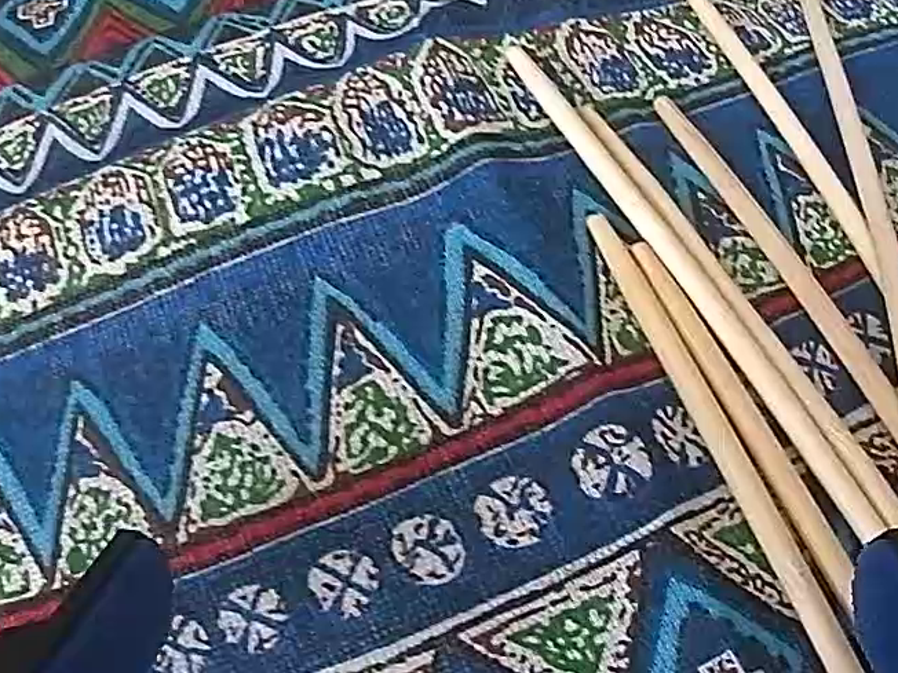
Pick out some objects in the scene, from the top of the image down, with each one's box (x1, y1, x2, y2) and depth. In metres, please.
1. wooden chopstick: [505, 45, 892, 540]; 0.137 m
2. wooden chopstick: [632, 244, 854, 604]; 0.128 m

